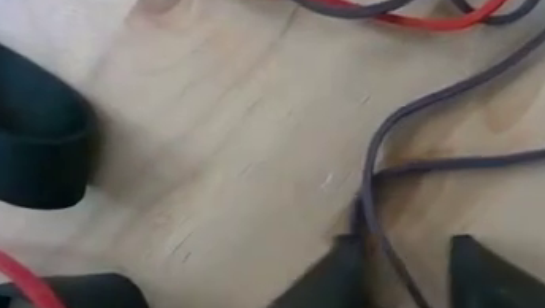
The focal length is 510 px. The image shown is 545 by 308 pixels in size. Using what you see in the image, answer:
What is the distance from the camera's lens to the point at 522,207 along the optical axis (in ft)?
0.32

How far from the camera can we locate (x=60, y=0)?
126 millimetres

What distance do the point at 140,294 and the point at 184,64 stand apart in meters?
0.05

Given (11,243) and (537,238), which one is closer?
(537,238)

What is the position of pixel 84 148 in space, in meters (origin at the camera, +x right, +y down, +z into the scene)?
(-0.039, -0.001, 0.118)

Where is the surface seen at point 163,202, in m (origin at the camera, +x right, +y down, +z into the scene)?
(-0.024, 0.011, 0.122)

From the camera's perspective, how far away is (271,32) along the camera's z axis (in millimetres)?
111

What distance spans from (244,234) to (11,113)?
2.18 inches

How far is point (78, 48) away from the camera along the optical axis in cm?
12.5

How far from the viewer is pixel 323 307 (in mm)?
72

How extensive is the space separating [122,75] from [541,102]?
9.1cm

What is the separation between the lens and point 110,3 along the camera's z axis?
0.400 feet

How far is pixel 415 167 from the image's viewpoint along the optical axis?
104 millimetres

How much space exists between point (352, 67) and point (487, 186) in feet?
0.12

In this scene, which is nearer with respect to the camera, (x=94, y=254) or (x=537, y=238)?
(x=537, y=238)

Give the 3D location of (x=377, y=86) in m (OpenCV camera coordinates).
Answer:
(0.022, -0.014, 0.106)

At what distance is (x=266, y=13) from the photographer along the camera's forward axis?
111mm

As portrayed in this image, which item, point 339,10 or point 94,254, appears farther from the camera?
point 94,254

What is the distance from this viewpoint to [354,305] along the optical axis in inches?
2.82

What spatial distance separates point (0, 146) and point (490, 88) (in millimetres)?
99
